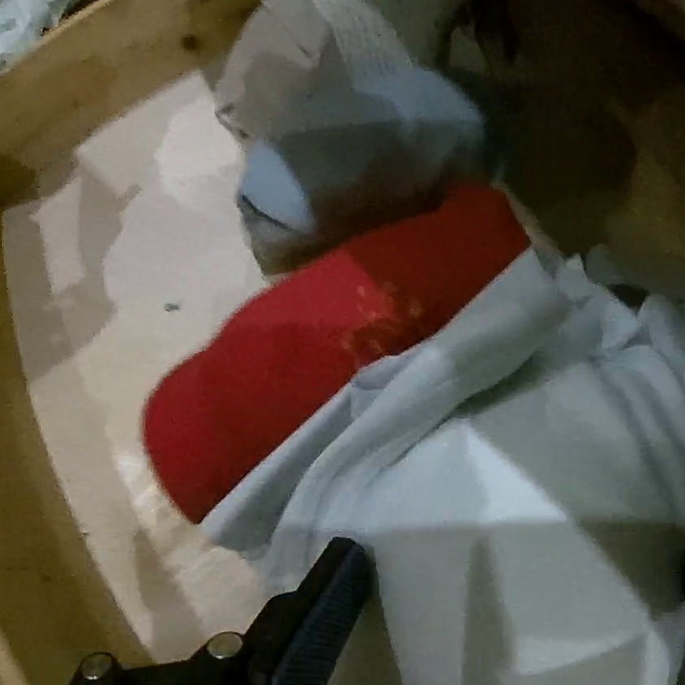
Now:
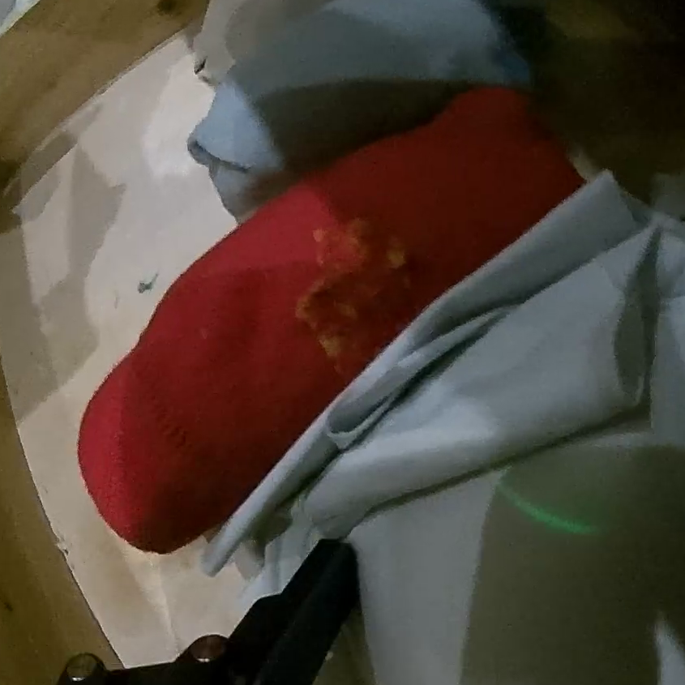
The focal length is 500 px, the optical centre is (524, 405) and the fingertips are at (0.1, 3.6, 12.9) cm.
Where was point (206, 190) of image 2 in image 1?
[229, 228]
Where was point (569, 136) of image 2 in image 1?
[525, 201]
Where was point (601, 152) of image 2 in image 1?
[549, 214]
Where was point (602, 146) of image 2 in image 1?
[550, 208]
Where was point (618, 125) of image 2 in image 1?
[562, 186]
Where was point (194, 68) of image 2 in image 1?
[214, 110]
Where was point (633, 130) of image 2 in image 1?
[574, 189]
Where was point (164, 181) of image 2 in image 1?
[181, 210]
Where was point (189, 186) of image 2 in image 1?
[208, 220]
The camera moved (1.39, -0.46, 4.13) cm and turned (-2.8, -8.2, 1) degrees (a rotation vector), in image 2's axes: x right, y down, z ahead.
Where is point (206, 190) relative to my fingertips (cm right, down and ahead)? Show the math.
Same point in image 1: (229, 228)
Lens distortion: too large to triangulate
Depth by eye ≈ 13.7 cm
Right of the camera ≈ -11.1 cm
Down from the camera ≈ -7.5 cm
Offset = (right, down, depth) - fingertips = (-11.1, -7.5, 13.7) - (0.1, 3.6, 12.9) = (-11.2, -11.1, 0.8) cm
If I closed now, would that point be between the fingertips? no
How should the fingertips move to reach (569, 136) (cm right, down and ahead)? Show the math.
Same point in image 1: (525, 201)
Lens distortion: too large to triangulate
Depth by eye ≈ 14.7 cm
Right of the camera ≈ 1.5 cm
Down from the camera ≈ -8.9 cm
Offset = (right, down, depth) - fingertips = (1.5, -8.9, 14.7) - (0.1, 3.6, 12.9) = (1.4, -12.5, 1.8) cm
If I closed now, would that point be between the fingertips? no
